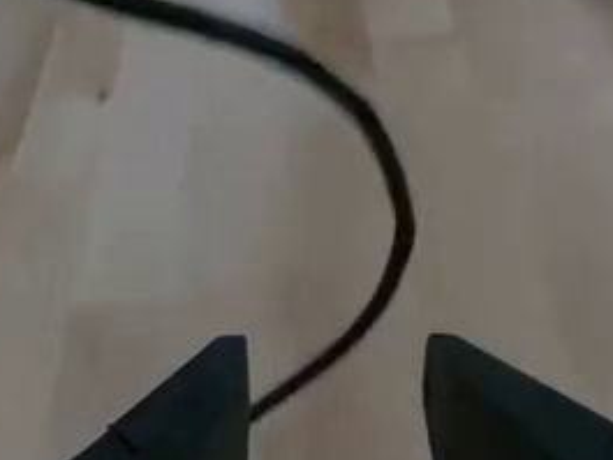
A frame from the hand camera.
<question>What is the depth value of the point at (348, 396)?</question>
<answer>24.3 centimetres</answer>
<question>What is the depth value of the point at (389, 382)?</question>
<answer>24.5 centimetres</answer>
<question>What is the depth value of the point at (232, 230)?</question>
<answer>29.8 centimetres</answer>
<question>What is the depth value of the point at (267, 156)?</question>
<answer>32.5 centimetres</answer>
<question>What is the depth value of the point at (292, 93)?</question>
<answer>35.2 centimetres</answer>
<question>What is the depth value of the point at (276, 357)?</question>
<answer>25.6 centimetres</answer>
